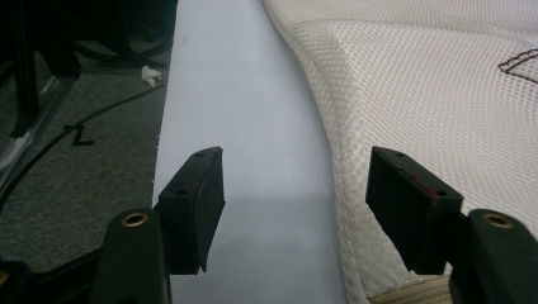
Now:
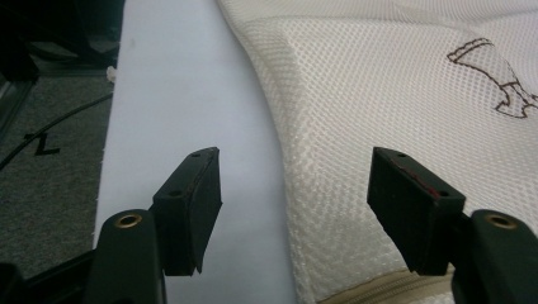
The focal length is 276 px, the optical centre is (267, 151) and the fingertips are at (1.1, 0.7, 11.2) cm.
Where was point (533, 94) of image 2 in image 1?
out of view
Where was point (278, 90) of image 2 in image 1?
[328, 89]
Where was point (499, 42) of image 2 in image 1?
out of view
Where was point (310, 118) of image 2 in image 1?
[361, 117]
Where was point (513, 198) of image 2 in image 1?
out of view
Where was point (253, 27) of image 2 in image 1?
[303, 28]
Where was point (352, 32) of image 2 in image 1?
[401, 37]
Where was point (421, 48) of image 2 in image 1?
[471, 57]
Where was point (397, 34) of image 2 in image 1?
[447, 41]
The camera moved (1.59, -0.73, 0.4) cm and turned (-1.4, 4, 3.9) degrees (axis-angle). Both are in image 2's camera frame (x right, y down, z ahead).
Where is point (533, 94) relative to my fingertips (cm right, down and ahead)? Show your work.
Match in image 1: out of view, so can't triangulate
Depth ≈ 20.1 cm
Right of the camera ≈ 19.6 cm
Down from the camera ≈ -4.2 cm
From the fingertips = (right, down, depth) − fingertips = (19.6, -4.2, 20.1) − (1.1, 0.7, 11.2) = (18.5, -4.9, 8.9) cm
Between the fingers? no
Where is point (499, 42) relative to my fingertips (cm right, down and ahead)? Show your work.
Match in image 1: out of view, so can't triangulate
Depth ≈ 23.5 cm
Right of the camera ≈ 20.0 cm
Down from the camera ≈ -9.4 cm
From the fingertips = (right, down, depth) − fingertips = (20.0, -9.4, 23.5) − (1.1, 0.7, 11.2) = (18.9, -10.1, 12.3) cm
Between the fingers? no
